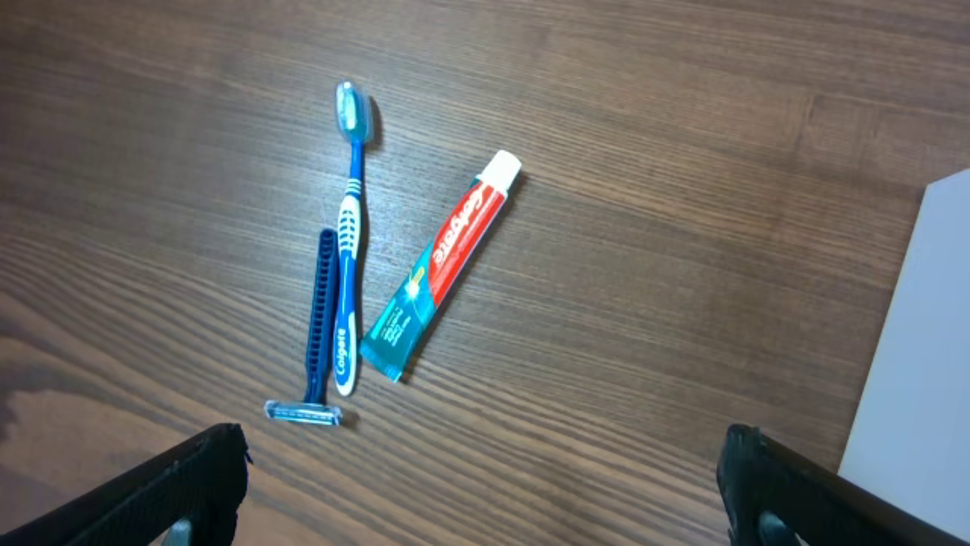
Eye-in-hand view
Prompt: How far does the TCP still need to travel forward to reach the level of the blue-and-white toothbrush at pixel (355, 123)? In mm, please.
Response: 236 millimetres

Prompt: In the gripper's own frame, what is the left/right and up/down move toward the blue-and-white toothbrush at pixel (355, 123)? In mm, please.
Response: 78 millimetres to the left, 23 millimetres up

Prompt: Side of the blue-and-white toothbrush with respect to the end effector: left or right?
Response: left

